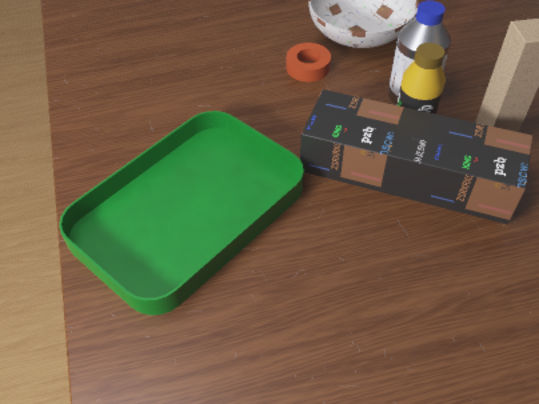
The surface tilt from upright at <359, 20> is 88 deg.
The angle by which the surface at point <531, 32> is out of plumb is 90 deg.
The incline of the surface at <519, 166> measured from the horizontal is 0 deg.
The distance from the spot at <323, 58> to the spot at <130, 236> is 36 cm.
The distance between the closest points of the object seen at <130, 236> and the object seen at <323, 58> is 13 cm.
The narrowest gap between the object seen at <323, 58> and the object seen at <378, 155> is 9 cm.
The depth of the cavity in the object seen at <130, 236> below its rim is 3 cm.
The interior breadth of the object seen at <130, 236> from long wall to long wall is 16 cm.
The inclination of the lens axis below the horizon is 50 deg.
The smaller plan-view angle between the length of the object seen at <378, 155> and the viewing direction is 69 deg.
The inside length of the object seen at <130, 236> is 24 cm.
